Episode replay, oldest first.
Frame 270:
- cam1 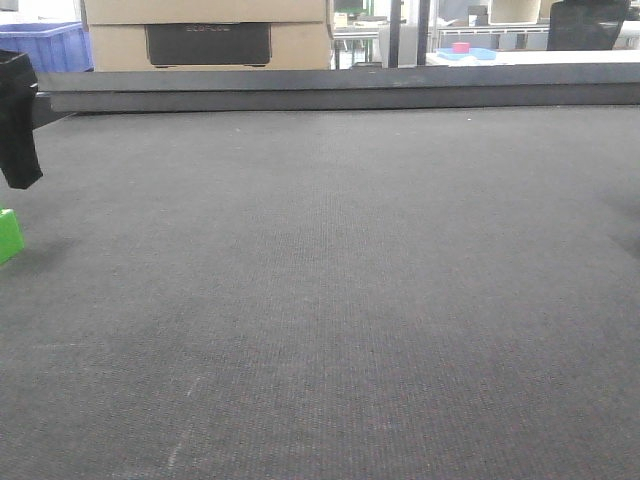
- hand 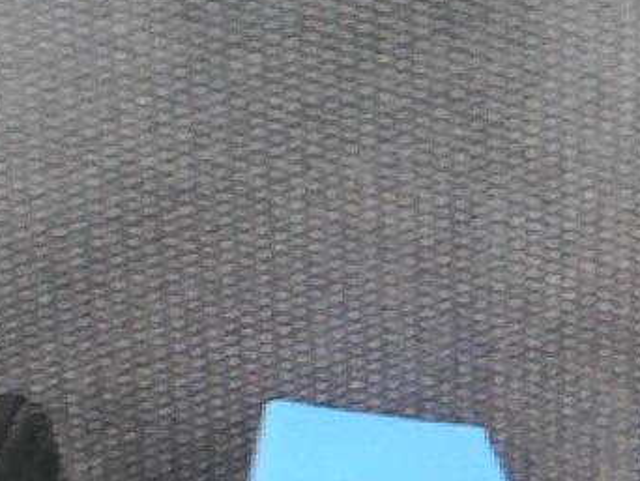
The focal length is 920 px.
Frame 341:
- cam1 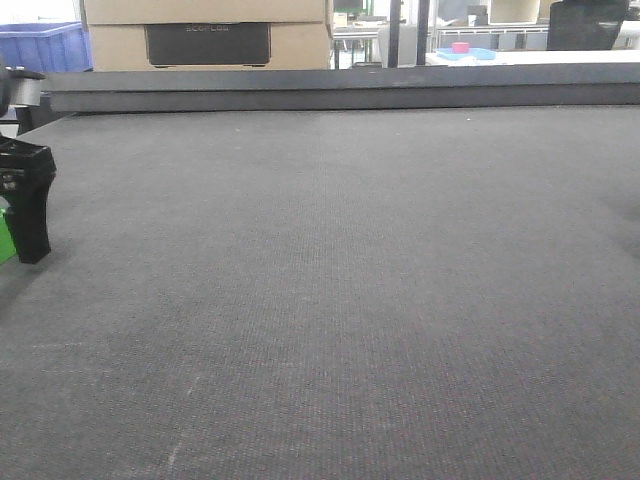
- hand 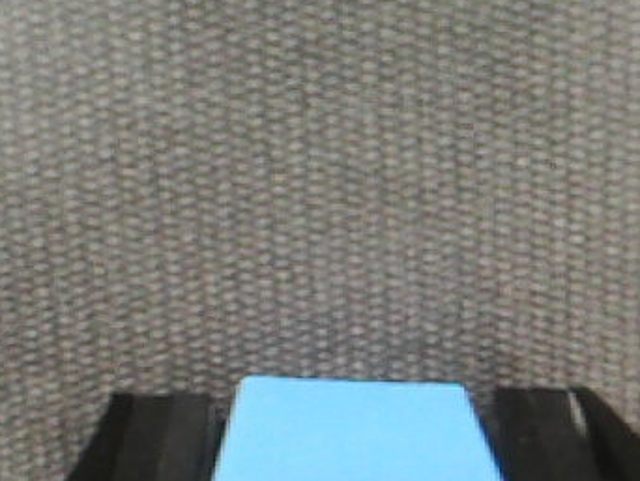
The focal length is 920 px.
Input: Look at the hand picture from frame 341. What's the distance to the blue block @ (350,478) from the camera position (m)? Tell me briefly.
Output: Roughly 0.090 meters from the viewpoint.
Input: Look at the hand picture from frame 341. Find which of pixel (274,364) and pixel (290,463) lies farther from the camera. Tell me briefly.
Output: Farther: pixel (274,364)
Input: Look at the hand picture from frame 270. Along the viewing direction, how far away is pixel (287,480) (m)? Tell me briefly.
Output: Maybe 0.104 meters.
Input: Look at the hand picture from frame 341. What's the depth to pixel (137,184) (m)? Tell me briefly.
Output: The depth is 0.125 meters.
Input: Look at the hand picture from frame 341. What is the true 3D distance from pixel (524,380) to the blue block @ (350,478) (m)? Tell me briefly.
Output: About 0.046 meters.
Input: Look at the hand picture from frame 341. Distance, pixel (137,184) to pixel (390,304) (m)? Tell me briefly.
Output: The distance is about 0.038 meters.
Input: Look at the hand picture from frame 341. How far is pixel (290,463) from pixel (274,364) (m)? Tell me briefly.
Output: ~0.037 meters
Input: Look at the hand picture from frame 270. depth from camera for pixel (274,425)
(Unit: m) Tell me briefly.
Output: Estimated at 0.121 meters.
